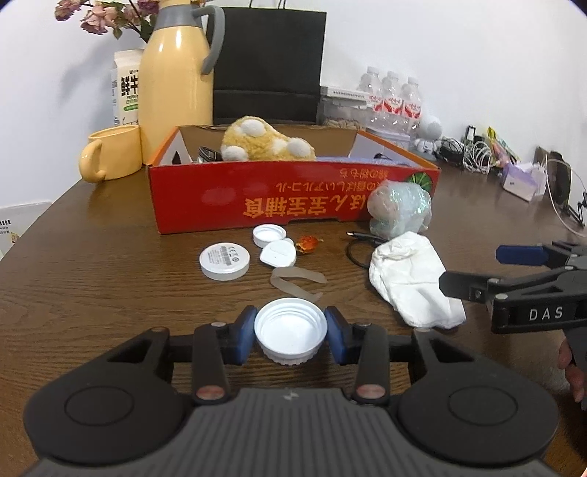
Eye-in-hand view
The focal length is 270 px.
Estimate how far pixel (197,20) lies from pixel (476,212) in the physical scene.
581 millimetres
is pixel (197,20) nearer to camera compared to the red box seen at (294,198)
No
Looking at this photo, is pixel (309,423) or pixel (269,21) farther from where the picture was taken?
Pixel (269,21)
Next, the distance between the red box seen at (294,198) and pixel (69,354).
237 millimetres
